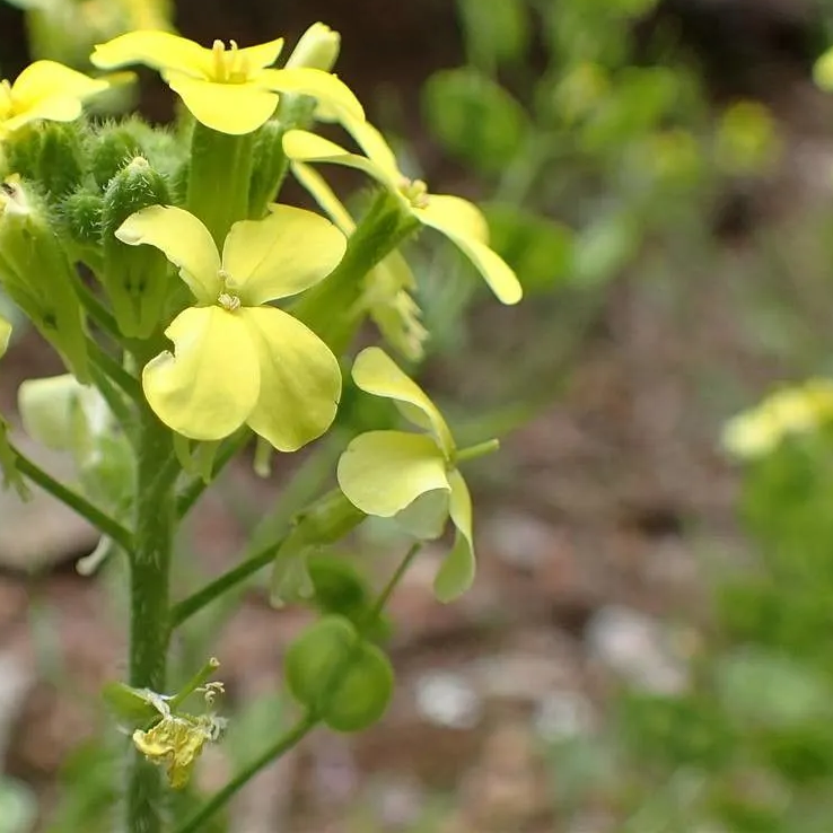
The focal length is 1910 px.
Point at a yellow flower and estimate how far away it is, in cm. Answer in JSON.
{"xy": [225, 78], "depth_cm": 8.5}
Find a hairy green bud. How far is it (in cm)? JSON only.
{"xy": [134, 264], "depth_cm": 8.5}
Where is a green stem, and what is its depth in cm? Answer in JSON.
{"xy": [12, 456], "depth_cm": 8.8}
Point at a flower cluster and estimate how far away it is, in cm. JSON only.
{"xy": [194, 265], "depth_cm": 8.1}
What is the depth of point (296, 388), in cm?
7.7
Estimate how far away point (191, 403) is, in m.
0.076
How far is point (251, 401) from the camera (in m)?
0.076
